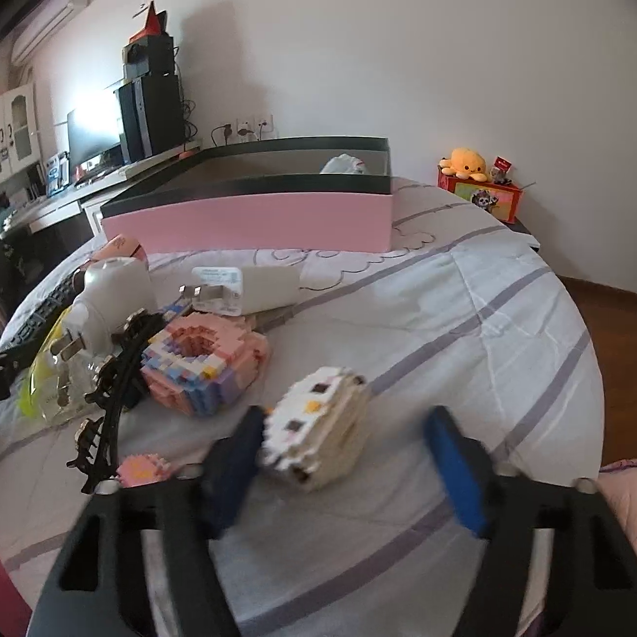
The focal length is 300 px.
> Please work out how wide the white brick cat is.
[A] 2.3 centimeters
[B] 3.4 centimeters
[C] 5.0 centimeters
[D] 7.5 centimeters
B
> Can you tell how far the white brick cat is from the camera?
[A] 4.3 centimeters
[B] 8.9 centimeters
B
